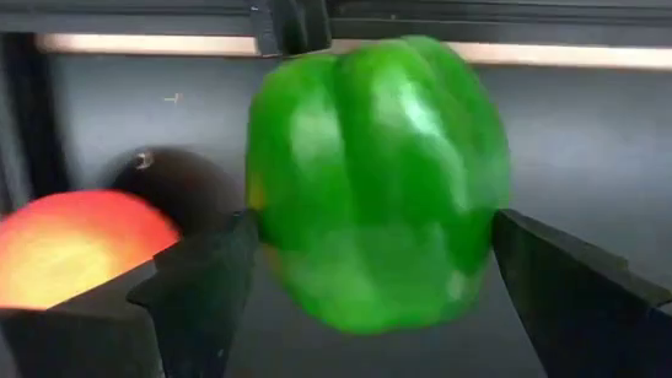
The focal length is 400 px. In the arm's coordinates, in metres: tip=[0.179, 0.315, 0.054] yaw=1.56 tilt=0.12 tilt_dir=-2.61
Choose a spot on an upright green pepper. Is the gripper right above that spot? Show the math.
Upright green pepper: at (376, 182)
Going straight down, the gripper lands at: (380, 230)
Offset right in the picture ≈ -0.001 m
Offset up in the picture ≈ 0.016 m
Picture right, in the arm's axes = (cos(yaw), sin(yaw)) = (cos(1.56), sin(1.56)) = (0.011, 1.000)
Picture up, in the arm's axes = (-sin(yaw), cos(yaw)) = (-1.000, 0.011)
Move = offset right · picture right + offset up · picture up = -0.001 · (0.011, 1.000) + 0.016 · (-1.000, 0.011) = (-0.016, -0.001) m
Target = tip + move = (0.179, 0.315) + (-0.016, -0.001) = (0.163, 0.314) m
Length of the move = √((-0.016)² + (-0.001)²) = 0.016 m
Lined up (within 0.02 m)? 0.016 < 0.02, so yes
